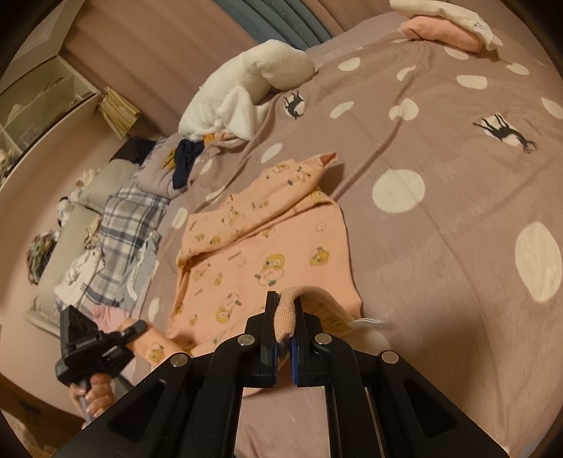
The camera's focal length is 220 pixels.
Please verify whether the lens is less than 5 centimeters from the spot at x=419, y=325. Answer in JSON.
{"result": false}
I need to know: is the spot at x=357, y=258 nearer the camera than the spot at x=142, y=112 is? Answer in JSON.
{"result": true}
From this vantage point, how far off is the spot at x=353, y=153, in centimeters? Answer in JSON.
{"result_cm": 28.9}
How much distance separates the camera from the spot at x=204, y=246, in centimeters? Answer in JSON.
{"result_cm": 35.6}
